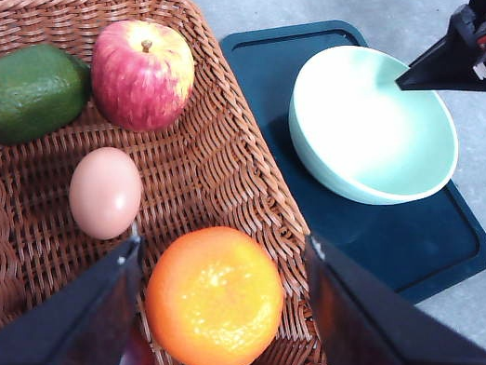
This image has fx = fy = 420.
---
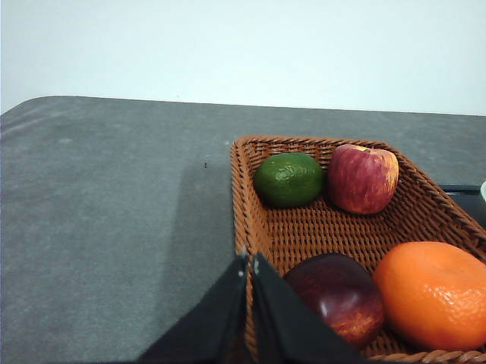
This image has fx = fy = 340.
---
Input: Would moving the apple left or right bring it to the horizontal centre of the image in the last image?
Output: left
